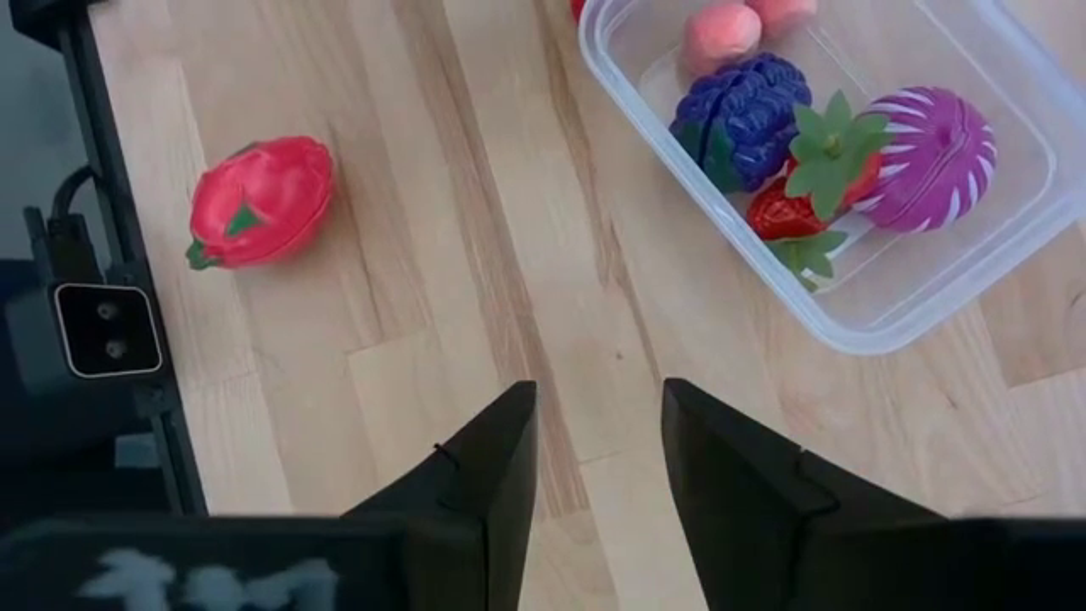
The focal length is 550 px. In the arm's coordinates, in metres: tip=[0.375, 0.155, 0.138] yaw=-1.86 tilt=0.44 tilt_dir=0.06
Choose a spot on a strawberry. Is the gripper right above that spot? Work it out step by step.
Strawberry: at (798, 204)
Where the gripper would land: (618, 365)
Offset right in the picture ≈ 0.070 m
Offset up in the picture ≈ 0.065 m
Picture right, in the arm's axes = (cos(yaw), sin(yaw)) = (cos(-1.86), sin(-1.86)) = (-0.285, -0.958)
Picture up, in the arm's axes = (-sin(yaw), cos(yaw)) = (0.958, -0.285)
Move = offset right × picture right + offset up × picture up = 0.070 × (-0.285, -0.958) + 0.065 × (0.958, -0.285) = (0.042, -0.086) m
Goal = tip + move = (0.375, 0.155) + (0.042, -0.086) = (0.417, 0.069) m
Length of the move = √(0.042² + (-0.086)²) = 0.096 m
Lined up (within 0.02 m)? 0.096 ≥ 0.02, so no
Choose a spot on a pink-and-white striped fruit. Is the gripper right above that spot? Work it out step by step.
Pink-and-white striped fruit: at (927, 156)
Where the gripper would land: (618, 365)
Offset right in the picture ≈ 0.112 m
Offset up in the picture ≈ 0.079 m
Picture right, in the arm's axes = (cos(yaw), sin(yaw)) = (cos(-1.86), sin(-1.86)) = (-0.285, -0.958)
Picture up, in the arm's axes = (-sin(yaw), cos(yaw)) = (0.958, -0.285)
Move = offset right × picture right + offset up × picture up = 0.112 × (-0.285, -0.958) + 0.079 × (0.958, -0.285) = (0.044, -0.130) m
Goal = tip + move = (0.375, 0.155) + (0.044, -0.130) = (0.419, 0.025) m
Length of the move = √(0.044² + (-0.130)²) = 0.137 m
Lined up (within 0.02 m)? 0.137 ≥ 0.02, so no
